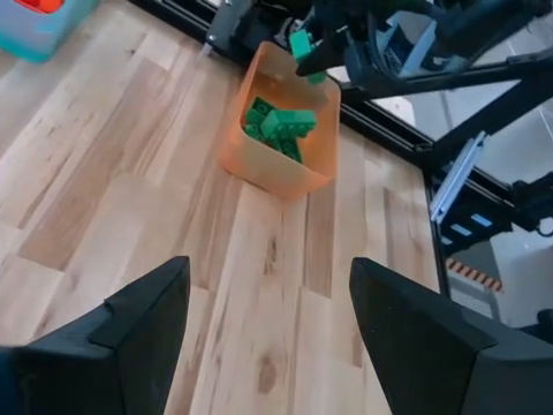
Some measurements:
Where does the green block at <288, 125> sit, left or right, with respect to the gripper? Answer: right
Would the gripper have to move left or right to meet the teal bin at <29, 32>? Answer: left
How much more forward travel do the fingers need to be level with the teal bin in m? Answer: about 0.304 meters
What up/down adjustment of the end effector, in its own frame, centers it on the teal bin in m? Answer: up 0.096 meters
